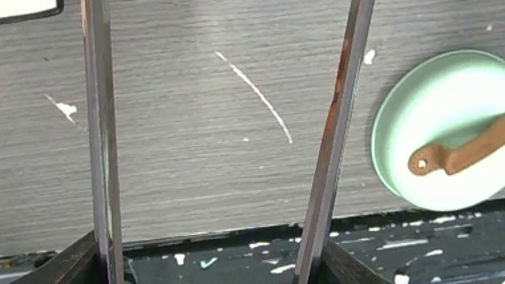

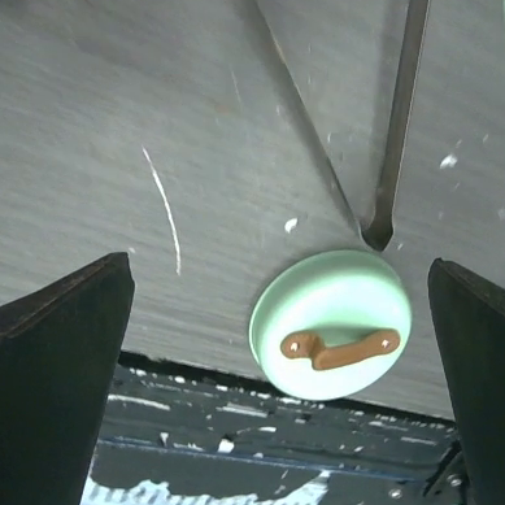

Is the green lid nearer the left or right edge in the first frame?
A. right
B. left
A
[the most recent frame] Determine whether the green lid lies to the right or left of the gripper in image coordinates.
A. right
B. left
A
